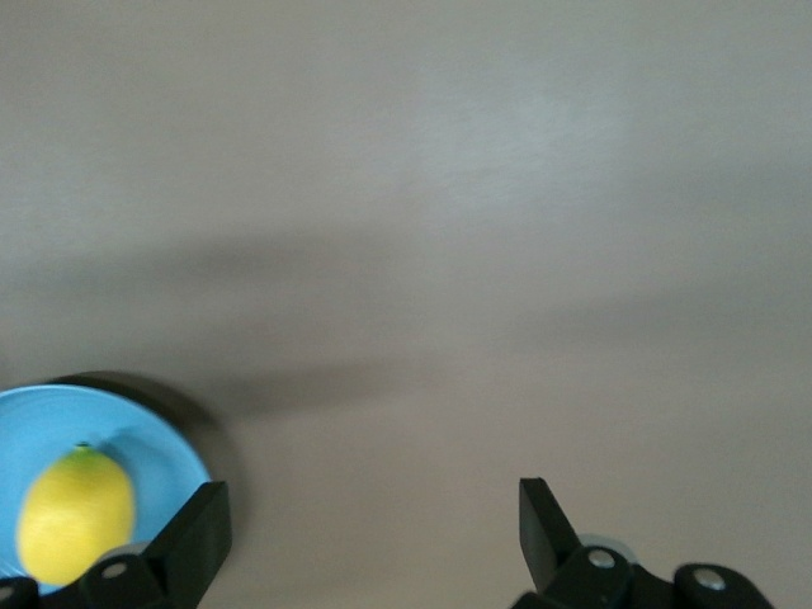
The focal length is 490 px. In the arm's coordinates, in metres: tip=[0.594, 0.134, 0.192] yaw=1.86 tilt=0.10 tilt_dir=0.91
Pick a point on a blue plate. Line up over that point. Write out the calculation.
Blue plate: at (46, 419)
Going straight down, the gripper lands at: (374, 335)
Gap right in the picture ~ -0.234 m
Gap up in the picture ~ -0.053 m
Picture right, in the arm's axes = (cos(yaw), sin(yaw)) = (cos(1.86), sin(1.86)) = (-0.285, 0.958)
Picture up, in the arm's axes = (-sin(yaw), cos(yaw)) = (-0.958, -0.285)
Move = gap right * picture right + gap up * picture up = -0.234 * (-0.285, 0.958) + (-0.053) * (-0.958, -0.285) = (0.117, -0.209) m
Target = tip + move = (0.594, 0.134) + (0.117, -0.209) = (0.711, -0.075) m
Distance to move = sqrt(0.117**2 + (-0.209)**2) = 0.240 m
Lined up before moving (within 0.02 m)? 0.240 >= 0.02, so no
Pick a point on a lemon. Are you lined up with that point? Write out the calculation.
Lemon: at (78, 514)
Going straight down, the gripper lands at: (374, 335)
Gap right in the picture ~ -0.192 m
Gap up in the picture ~ -0.098 m
Picture right, in the arm's axes = (cos(yaw), sin(yaw)) = (cos(1.86), sin(1.86)) = (-0.285, 0.958)
Picture up, in the arm's axes = (-sin(yaw), cos(yaw)) = (-0.958, -0.285)
Move = gap right * picture right + gap up * picture up = -0.192 * (-0.285, 0.958) + (-0.098) * (-0.958, -0.285) = (0.149, -0.156) m
Target = tip + move = (0.594, 0.134) + (0.149, -0.156) = (0.743, -0.022) m
Distance to move = sqrt(0.149**2 + (-0.156)**2) = 0.216 m
Lined up (within 0.02 m)? 0.216 >= 0.02, so no
